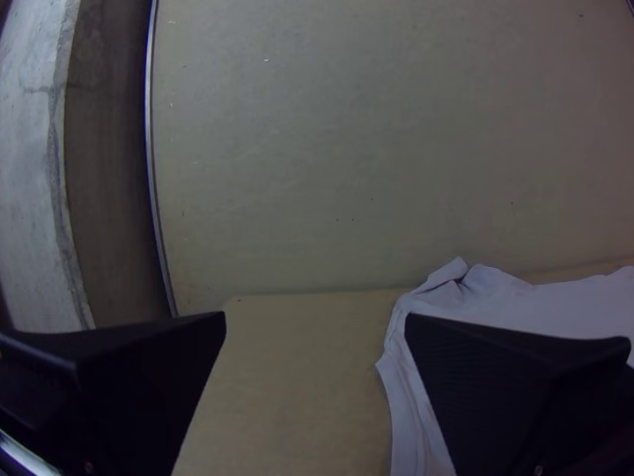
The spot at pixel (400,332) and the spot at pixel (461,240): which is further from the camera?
spot at pixel (461,240)
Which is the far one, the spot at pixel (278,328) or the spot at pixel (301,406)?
spot at pixel (278,328)
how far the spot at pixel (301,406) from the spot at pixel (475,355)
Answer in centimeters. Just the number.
24.1
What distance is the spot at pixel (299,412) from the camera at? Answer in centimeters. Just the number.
24.9
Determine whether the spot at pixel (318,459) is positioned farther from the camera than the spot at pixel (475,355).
yes
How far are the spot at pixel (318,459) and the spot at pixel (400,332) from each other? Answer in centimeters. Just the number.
21.7
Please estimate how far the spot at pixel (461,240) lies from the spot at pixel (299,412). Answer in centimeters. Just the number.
45.7
